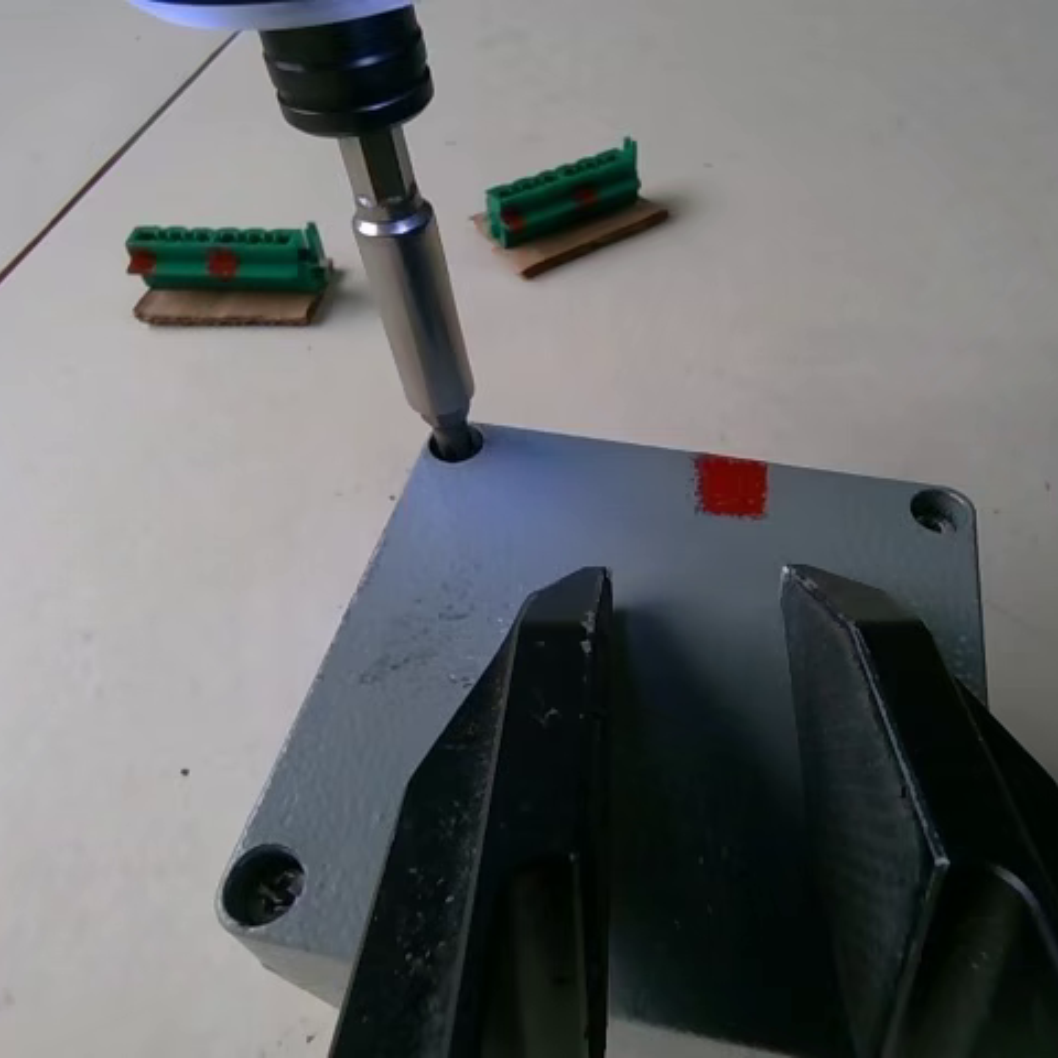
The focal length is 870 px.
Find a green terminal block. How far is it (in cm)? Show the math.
Location: (530, 208)
Edge pixels: (487, 223), (635, 168)
Apparent span = √((635 - 487)² + (223 - 168)²) = 158 px
Real span ≈ 4.5 cm
Distance from the camera = focal length · real span / apparent span = 870 · 4.5 / 158 = 24.8 cm
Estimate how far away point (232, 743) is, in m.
0.153
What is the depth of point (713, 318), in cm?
22.5
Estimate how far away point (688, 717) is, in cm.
8.9
